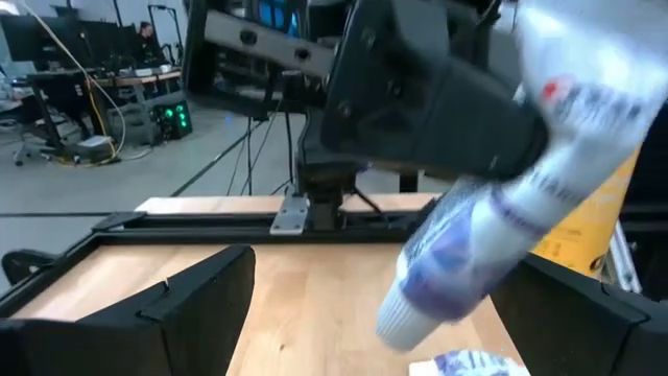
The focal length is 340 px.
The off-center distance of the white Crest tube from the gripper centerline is 0.04 m to the right.
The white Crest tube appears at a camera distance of 0.06 m.
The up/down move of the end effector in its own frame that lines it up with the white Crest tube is 0.06 m up.
